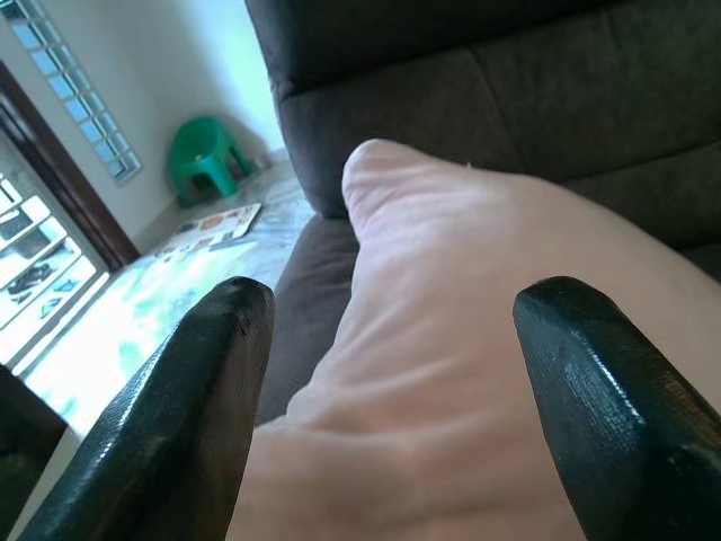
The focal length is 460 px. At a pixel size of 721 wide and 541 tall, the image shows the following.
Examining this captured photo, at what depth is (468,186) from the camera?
0.32 m

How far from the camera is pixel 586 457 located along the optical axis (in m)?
0.07

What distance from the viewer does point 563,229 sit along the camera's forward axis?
10.21 inches

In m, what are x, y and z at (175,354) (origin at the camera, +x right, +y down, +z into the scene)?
(-0.028, 0.013, 0.068)

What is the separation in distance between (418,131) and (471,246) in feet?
1.25

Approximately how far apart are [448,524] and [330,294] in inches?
15.54

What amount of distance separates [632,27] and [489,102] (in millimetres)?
180

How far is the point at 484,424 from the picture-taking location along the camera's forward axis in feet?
0.50

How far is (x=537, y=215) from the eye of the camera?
269 mm

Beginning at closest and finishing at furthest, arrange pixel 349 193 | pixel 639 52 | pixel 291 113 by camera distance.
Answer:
pixel 349 193 < pixel 639 52 < pixel 291 113

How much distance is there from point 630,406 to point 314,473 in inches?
4.37

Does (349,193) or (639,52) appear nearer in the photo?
(349,193)

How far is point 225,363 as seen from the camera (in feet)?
0.23

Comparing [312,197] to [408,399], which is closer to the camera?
[408,399]

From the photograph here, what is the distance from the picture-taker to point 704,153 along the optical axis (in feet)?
1.81

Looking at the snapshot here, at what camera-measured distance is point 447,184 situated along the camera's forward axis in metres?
0.33

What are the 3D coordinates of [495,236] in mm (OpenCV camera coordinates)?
(73, -17, 249)

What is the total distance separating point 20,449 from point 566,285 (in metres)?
1.07

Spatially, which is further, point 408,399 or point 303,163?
point 303,163

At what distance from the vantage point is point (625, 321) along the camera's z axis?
0.07m

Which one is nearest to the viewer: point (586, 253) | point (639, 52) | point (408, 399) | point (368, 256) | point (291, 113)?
point (408, 399)

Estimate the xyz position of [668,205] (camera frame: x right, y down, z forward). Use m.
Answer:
(0.383, -0.077, 0.563)
